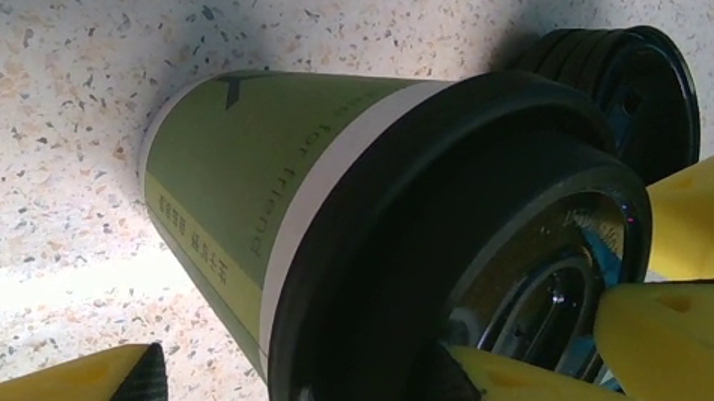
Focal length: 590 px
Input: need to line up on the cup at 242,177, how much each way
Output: 0.010 meters to the left; 0.016 meters up
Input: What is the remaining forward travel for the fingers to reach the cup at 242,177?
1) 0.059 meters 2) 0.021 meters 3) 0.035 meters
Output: 3)
